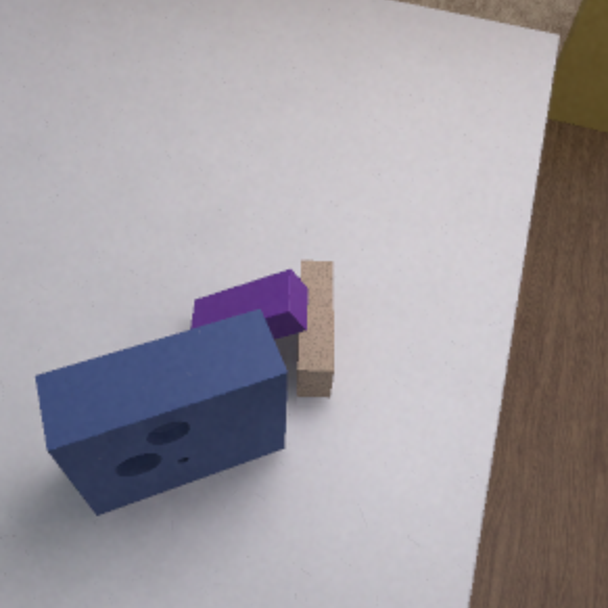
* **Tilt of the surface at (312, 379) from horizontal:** 88 deg
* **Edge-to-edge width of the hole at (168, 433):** 3.0 cm
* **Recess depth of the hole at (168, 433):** 0.9 cm
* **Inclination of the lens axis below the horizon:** 54 deg
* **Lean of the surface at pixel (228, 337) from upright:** 90 deg
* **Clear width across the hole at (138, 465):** 3.3 cm
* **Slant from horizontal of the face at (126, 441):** 90 deg
